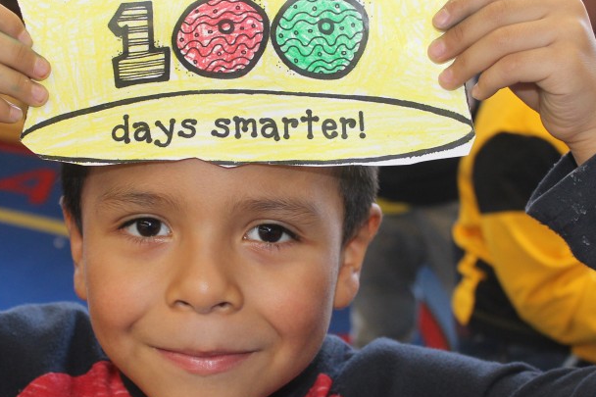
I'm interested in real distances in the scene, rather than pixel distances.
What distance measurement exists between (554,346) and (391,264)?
23.0 inches

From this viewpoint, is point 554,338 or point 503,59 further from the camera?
point 554,338

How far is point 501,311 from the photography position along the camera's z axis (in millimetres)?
1831

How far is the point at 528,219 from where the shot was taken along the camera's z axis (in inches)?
66.9

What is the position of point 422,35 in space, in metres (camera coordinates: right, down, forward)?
(0.09, -0.12, 0.80)

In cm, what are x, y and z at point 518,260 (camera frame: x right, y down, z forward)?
(34, 9, 167)

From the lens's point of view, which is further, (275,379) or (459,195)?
(459,195)

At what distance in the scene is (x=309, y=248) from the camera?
0.89 m

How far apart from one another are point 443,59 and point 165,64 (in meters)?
0.20

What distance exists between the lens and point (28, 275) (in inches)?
117

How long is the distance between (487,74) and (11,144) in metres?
3.42

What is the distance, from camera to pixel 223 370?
0.87 meters

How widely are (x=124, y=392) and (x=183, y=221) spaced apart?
0.22 metres

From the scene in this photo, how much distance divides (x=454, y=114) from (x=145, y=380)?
1.08 ft

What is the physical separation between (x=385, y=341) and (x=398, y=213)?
1.20m

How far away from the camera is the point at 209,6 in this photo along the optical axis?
807mm

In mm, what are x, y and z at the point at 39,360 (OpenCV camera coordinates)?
(-242, 152, 1014)

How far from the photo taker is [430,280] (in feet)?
10.5

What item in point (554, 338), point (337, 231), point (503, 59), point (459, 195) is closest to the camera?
point (503, 59)

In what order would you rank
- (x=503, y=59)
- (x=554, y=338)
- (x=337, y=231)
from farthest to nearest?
(x=554, y=338)
(x=337, y=231)
(x=503, y=59)

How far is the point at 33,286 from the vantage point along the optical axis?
115 inches

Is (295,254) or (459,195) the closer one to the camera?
(295,254)

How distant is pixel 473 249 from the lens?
6.11 ft
